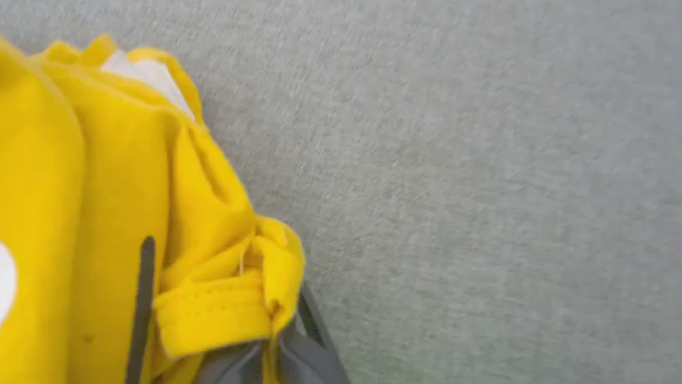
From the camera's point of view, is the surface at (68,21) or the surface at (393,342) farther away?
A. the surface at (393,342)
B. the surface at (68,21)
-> B. the surface at (68,21)
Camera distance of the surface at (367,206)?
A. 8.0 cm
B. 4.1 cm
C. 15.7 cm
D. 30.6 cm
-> C. 15.7 cm
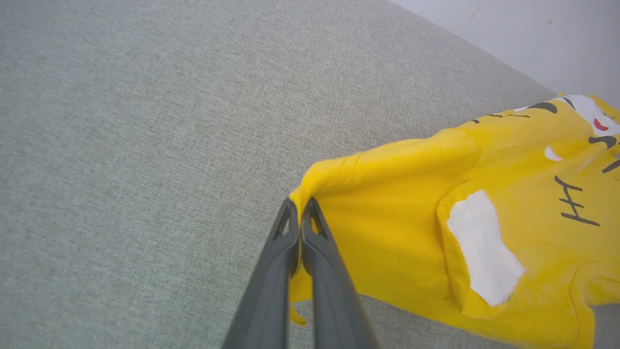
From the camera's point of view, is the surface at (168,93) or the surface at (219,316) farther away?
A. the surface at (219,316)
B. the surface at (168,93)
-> B. the surface at (168,93)
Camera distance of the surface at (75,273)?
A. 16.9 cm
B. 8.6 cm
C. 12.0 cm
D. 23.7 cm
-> C. 12.0 cm
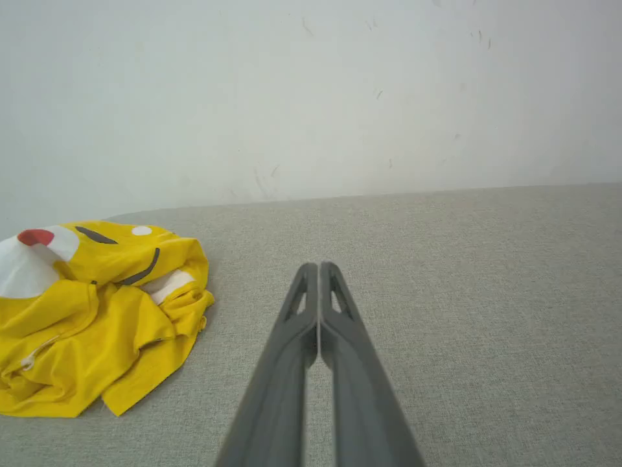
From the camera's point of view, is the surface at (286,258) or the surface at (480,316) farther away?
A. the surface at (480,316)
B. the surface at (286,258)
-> B. the surface at (286,258)
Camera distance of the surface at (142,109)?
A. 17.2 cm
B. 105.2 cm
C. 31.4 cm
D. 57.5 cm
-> D. 57.5 cm
